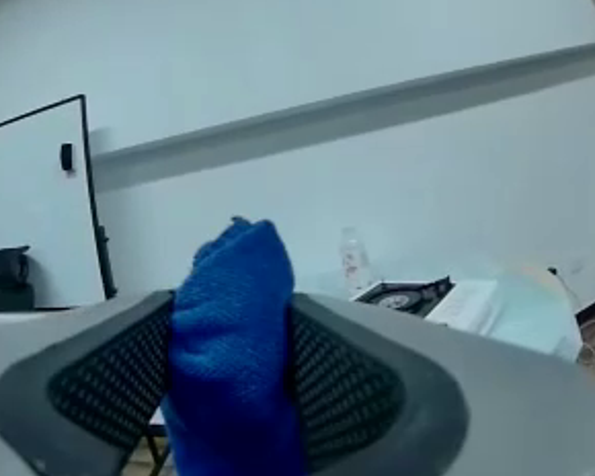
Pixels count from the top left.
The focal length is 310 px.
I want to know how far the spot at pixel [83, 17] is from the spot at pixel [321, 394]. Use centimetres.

184.8 centimetres.

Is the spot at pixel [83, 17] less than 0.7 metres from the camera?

No.

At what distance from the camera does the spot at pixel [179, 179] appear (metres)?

1.347 metres.

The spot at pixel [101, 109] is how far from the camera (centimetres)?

113.6 centimetres.

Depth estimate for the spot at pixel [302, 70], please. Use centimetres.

116.8 centimetres.

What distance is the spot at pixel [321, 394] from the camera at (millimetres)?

91 millimetres.

